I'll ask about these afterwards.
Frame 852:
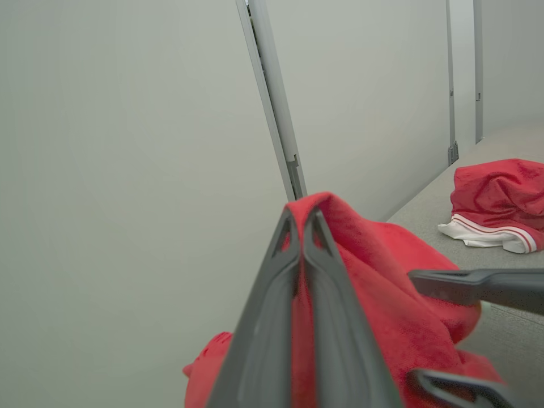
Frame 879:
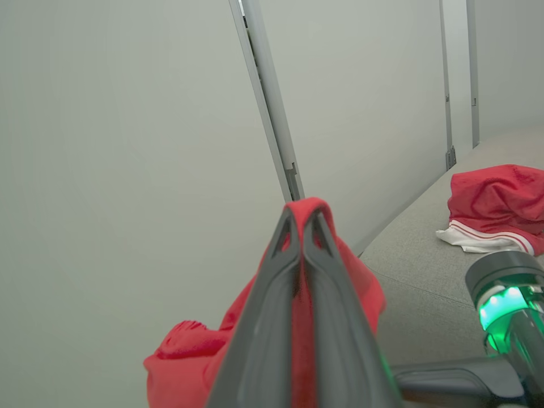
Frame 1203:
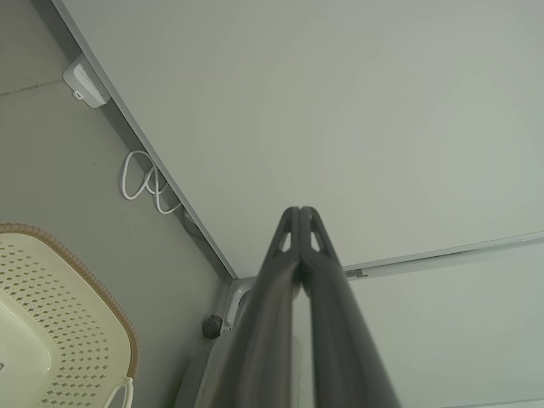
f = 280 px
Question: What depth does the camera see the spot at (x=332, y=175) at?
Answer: ~697mm

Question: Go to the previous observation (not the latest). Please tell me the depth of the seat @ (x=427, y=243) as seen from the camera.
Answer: ~493mm

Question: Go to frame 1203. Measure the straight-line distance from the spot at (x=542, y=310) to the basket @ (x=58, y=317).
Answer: ~1379mm

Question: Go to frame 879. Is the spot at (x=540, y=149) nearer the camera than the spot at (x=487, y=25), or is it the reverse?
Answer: The spot at (x=540, y=149)

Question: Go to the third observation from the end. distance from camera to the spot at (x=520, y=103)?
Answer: ~1059mm

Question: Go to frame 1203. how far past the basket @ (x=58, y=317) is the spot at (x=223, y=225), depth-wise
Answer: ~379mm

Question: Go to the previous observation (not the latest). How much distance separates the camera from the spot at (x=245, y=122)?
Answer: ~649mm

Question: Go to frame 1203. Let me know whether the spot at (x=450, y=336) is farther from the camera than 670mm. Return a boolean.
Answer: True

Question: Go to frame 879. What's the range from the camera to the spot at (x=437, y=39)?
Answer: ~1161mm

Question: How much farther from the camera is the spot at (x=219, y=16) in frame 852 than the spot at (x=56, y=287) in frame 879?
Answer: 82mm

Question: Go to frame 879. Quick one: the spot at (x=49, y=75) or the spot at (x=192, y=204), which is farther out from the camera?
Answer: The spot at (x=192, y=204)

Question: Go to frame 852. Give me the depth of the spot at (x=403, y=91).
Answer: ~1012mm

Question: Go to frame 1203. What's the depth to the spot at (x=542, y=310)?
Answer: ~864mm

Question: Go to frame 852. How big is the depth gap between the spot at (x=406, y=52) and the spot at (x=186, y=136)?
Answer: ~416mm

